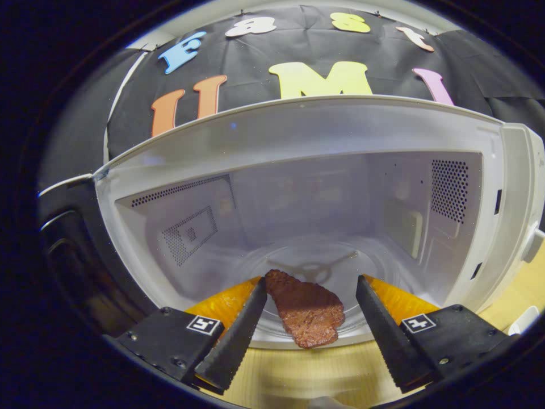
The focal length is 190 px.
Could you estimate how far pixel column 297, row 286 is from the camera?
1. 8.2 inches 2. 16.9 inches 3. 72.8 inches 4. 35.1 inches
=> 1
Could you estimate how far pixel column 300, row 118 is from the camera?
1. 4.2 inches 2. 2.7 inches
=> 2
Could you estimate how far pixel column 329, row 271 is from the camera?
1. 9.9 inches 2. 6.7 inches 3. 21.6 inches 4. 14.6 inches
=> 1
